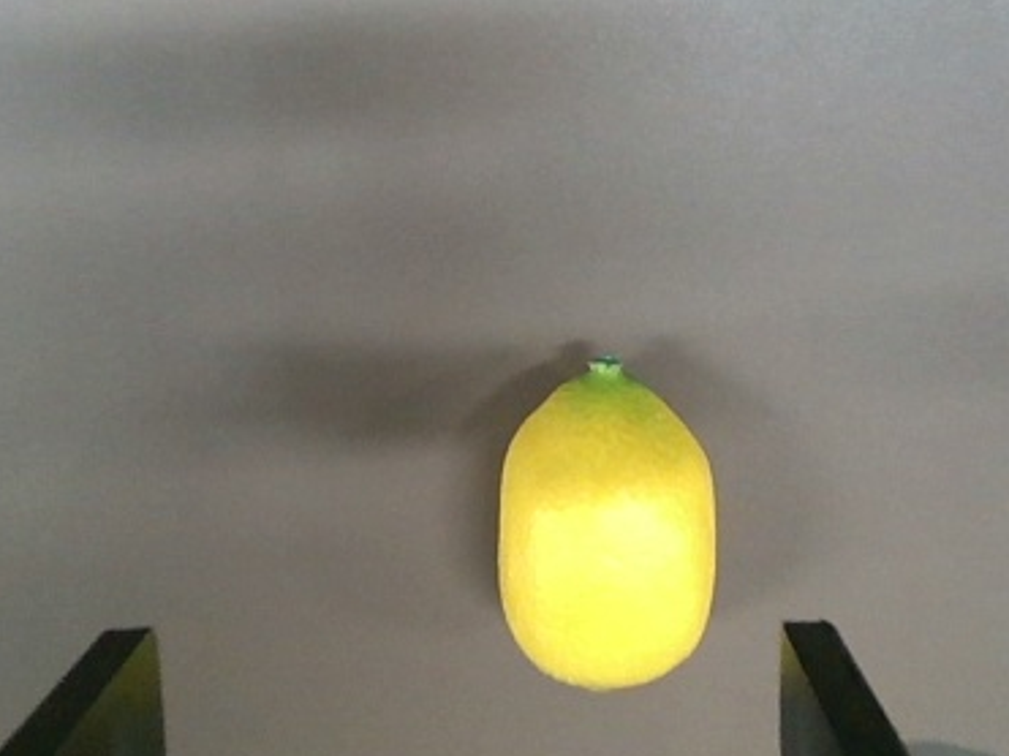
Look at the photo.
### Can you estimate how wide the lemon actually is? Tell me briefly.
54 millimetres or so.

